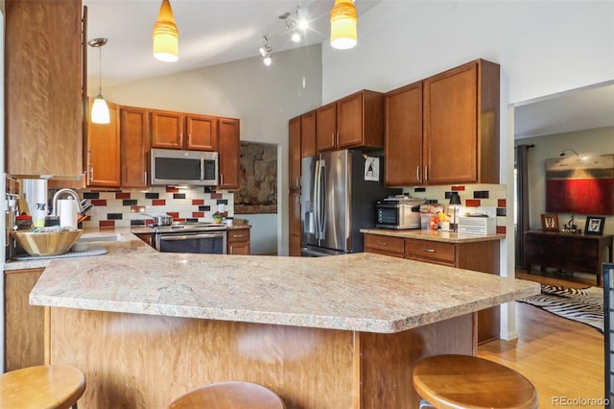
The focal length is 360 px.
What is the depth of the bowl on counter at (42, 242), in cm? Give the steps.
Edge pixels: (11, 234), (81, 232)
Real size ~ 37.2 cm
Apparent size = sqrt((81 - 11)**2 + (234 - 232)**2) = 70 px
Distance from the camera = focal length * real size / apparent size = 360 * 37.2 / 70 = 191.3 cm
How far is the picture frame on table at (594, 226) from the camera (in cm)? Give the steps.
Edge pixels: (584, 226), (604, 226)
Real size ~ 29.1 cm
Apparent size = 604 - 584 = 20 px
Distance from the camera = focal length * real size / apparent size = 360 * 29.1 / 20 = 523.8 cm
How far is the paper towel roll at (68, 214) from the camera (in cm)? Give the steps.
Edge pixels: (70, 198), (70, 229)
Real size ~ 23.2 cm
Apparent size = 229 - 198 = 31 px
Distance from the camera = focal length * real size / apparent size = 360 * 23.2 / 31 = 269.4 cm
